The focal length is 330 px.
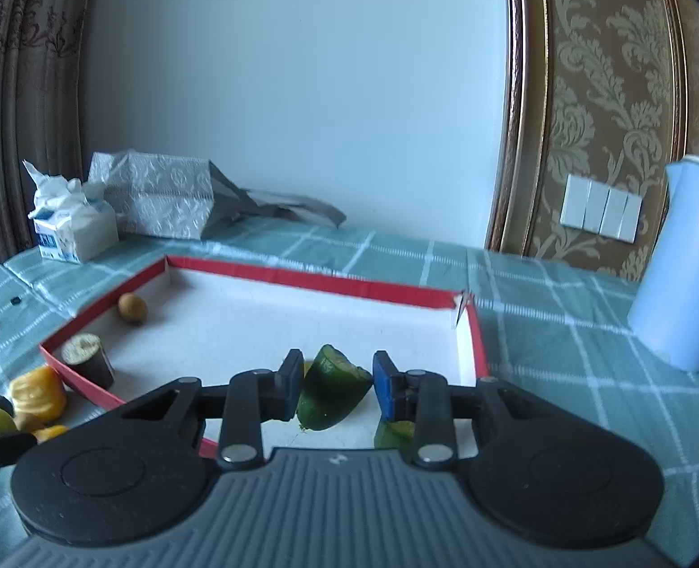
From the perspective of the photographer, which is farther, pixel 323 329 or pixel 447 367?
pixel 323 329

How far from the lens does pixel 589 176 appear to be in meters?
0.45

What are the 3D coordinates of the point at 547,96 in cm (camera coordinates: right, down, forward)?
(32.9, -30.2, 41.4)

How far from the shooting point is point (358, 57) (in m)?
0.55

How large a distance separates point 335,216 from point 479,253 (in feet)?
0.77

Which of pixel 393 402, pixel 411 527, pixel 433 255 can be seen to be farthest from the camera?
pixel 433 255

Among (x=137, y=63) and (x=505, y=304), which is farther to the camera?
(x=137, y=63)

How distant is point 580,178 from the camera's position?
0.45m

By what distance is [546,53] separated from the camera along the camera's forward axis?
1.244 feet

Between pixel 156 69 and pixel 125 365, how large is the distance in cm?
84.9

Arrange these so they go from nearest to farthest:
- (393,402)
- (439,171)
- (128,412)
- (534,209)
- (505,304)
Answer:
(128,412) < (393,402) < (505,304) < (534,209) < (439,171)

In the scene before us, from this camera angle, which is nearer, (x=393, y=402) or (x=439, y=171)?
(x=393, y=402)

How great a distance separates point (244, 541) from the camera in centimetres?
3.6

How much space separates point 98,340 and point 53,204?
0.35 m

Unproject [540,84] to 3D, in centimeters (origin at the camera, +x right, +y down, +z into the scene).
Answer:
(31.6, -32.1, 40.9)

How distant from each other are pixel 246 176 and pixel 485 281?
0.58m

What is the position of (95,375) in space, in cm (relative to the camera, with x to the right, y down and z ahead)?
(-17.6, 6.5, 17.7)

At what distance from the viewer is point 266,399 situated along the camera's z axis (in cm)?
8.8

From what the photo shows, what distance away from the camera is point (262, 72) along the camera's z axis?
60.6 centimetres

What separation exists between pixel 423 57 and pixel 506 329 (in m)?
0.52

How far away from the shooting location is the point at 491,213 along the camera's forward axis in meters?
0.53

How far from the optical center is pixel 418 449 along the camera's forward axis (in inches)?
2.33

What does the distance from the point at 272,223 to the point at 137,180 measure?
0.24 meters
